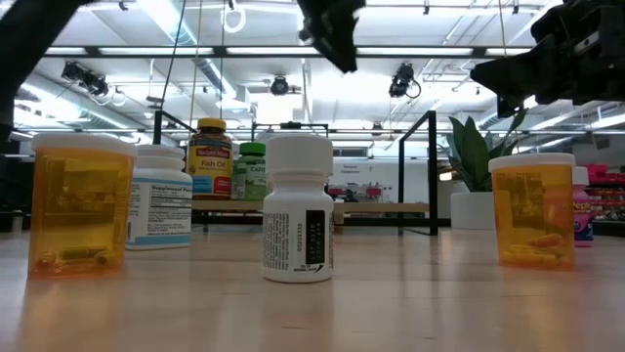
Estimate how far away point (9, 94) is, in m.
0.402
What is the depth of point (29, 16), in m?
0.385
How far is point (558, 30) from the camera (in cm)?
37.8
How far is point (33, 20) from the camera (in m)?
0.385
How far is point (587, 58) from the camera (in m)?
0.327
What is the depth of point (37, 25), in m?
0.389
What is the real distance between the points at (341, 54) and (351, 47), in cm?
1.8
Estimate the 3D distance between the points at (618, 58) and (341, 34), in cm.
32.0
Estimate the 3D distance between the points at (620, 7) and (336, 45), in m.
0.341
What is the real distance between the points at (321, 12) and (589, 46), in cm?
29.8
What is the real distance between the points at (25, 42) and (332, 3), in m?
0.378
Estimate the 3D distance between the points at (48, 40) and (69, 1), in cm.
5.8
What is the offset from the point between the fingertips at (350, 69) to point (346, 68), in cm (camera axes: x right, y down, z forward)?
-0.5, -0.6, 1.5
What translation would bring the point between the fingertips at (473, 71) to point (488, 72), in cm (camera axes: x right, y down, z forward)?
1.1, 0.6, -1.4
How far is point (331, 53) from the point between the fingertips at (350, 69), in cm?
4.3
